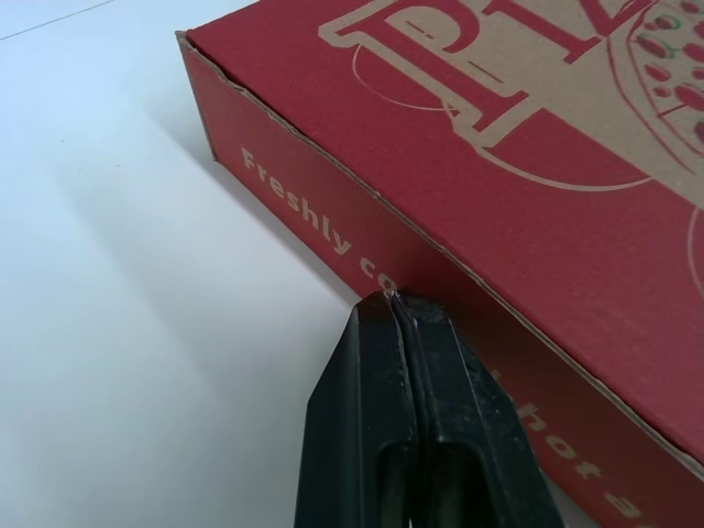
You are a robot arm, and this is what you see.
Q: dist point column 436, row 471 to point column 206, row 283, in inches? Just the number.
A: 3.7
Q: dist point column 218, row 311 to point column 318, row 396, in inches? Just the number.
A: 2.7
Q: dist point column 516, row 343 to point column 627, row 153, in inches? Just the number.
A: 2.2
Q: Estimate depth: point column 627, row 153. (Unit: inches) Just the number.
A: 3.9
